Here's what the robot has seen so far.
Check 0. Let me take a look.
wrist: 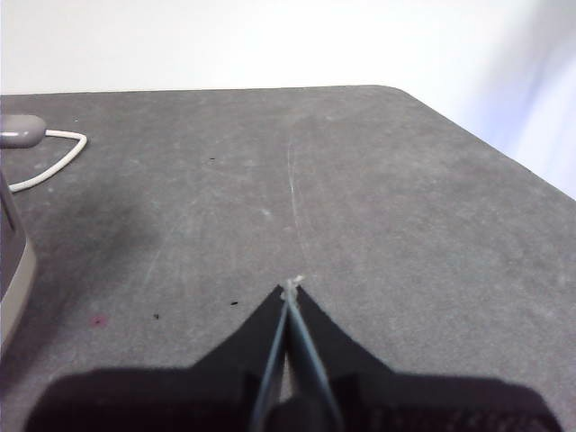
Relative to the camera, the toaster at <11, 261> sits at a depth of 24.2 cm.
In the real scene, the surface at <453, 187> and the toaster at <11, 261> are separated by 40.9 cm, point to point.
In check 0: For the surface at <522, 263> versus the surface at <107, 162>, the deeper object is the surface at <107, 162>.
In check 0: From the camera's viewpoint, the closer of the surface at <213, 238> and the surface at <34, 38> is the surface at <213, 238>.
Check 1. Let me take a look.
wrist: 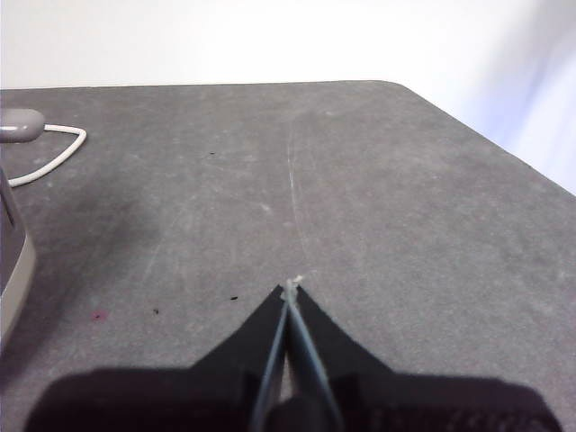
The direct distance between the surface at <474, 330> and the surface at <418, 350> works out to 4.7 cm.
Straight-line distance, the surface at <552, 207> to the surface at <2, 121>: 46.6 cm.
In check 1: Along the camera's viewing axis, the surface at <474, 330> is 27.8 cm out.
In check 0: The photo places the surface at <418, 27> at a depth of 74.9 cm.
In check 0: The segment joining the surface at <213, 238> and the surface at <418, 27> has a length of 61.5 cm.
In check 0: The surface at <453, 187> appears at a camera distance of 45.3 cm.
